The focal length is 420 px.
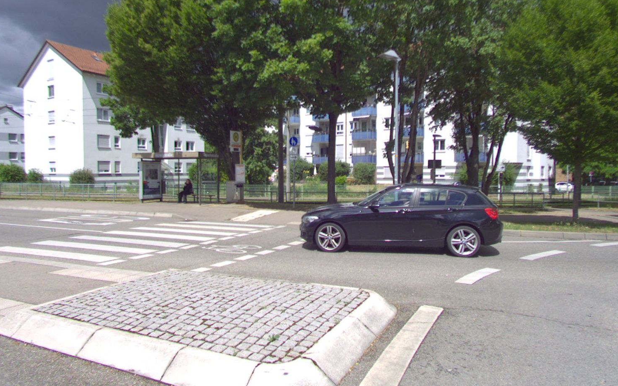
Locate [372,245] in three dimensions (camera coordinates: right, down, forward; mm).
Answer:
(1396, 1128, 9344)

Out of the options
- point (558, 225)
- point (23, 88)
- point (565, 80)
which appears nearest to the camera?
point (558, 225)

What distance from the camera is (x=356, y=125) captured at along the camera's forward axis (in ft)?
165

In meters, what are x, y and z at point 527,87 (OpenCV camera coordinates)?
(6.26, -2.95, 12.01)

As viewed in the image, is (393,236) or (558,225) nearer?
(393,236)

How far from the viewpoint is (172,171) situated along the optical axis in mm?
51348

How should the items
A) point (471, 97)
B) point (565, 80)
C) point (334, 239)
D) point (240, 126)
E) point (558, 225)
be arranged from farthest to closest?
1. point (240, 126)
2. point (471, 97)
3. point (565, 80)
4. point (558, 225)
5. point (334, 239)

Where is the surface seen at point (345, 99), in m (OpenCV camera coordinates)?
(1.72, -4.34, 19.82)

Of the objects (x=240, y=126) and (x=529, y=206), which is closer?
(x=529, y=206)

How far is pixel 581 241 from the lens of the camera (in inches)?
409

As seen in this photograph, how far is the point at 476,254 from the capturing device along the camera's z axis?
850 cm

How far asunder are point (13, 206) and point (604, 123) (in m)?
24.7

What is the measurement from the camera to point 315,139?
5270 cm

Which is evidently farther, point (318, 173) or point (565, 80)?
point (318, 173)

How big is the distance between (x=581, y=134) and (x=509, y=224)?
4862 millimetres

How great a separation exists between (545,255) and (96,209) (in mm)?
17220

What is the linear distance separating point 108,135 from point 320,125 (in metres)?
25.4

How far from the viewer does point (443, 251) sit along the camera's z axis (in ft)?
28.6

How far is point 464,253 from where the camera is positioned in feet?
28.2

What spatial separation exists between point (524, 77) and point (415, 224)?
800cm

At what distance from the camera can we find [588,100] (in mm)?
11297

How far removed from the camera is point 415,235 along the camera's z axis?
333 inches

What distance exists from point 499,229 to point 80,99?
145ft
